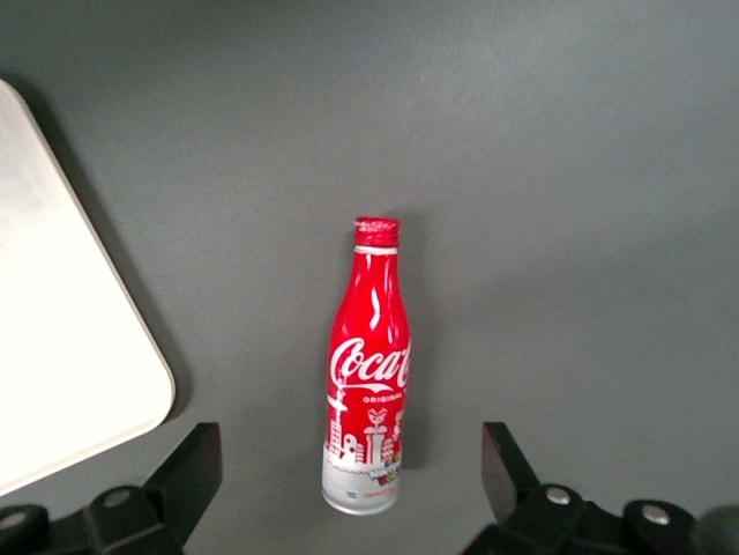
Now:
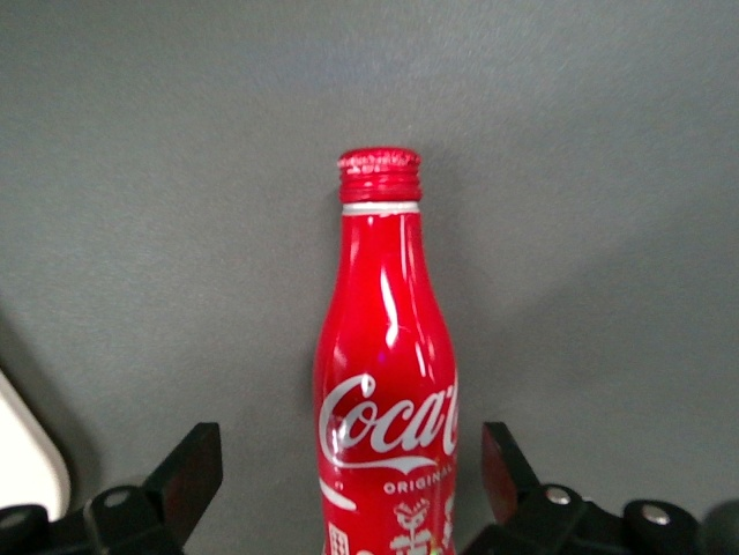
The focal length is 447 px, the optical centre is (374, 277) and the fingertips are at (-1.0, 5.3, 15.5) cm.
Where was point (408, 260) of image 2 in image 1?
[388, 281]
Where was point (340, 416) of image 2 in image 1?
[343, 360]
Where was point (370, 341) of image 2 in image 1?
[362, 323]
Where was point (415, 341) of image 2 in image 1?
[388, 325]
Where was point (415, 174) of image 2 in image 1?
[396, 232]
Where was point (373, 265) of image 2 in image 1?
[368, 282]
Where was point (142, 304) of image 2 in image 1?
[228, 287]
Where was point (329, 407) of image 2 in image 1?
[337, 355]
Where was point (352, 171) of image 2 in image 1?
[362, 229]
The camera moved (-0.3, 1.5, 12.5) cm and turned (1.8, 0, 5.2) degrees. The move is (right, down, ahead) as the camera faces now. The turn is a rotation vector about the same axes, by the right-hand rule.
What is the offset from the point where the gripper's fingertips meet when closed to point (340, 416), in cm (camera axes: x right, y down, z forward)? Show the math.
Same point in image 1: (343, 360)
Lens distortion: small
Corrected for the turn = (343, 360) rotated by (-1.8, 0, -5.2) degrees = (351, 377)
Shift in y = 377 − 416 = -39 px
Pixels from centre = 377 − 277 = 100 px
Depth = (focal length × move down − pixels from centre × move ahead) / shift = (447 × 1.5 − 100 × 12.5) / (-39) = (670.5 − 1250) / (-39) = -579.5 / (-39) = 14.9 cm
Right of the camera = (x − centre x) × depth / focal length = (340 − 374) × 14.9 / 447 = -1.1 cm
Down from the camera = (y − centre y) × depth / focal length = (416 − 277) × 14.9 / 447 = 4.6 cm
From the fingertips = (right, down, depth) − fingertips = (-1.1, 4.6, 14.9) − (-1.0, 5.3, 15.5) = (-0.1, -0.7, -0.6) cm
Would closing now pinch that exact spot? yes
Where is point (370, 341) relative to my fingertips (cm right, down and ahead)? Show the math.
Same point in image 1: (362, 323)
Lens distortion: small
Corrected for the turn = (362, 323) rotated by (-1.8, 0, -5.2) degrees = (367, 338)
Shift in x = 367 − 370 = -3 px, too small to triangulate
Depth ≈ 14.0 cm
Right of the camera = (x − centre x) × depth / focal length = (370 − 374) × 14.0 / 447 = -0.1 cm
Down from the camera = (y − centre y) × depth / focal length = (341 − 277) × 14.0 / 447 = 2.0 cm
From the fingertips = (right, down, depth) − fingertips = (-0.1, 2.0, 14.0) − (-1.0, 5.3, 15.5) = (0.9, -3.3, -1.5) cm
Would closing now pinch that exact spot? no
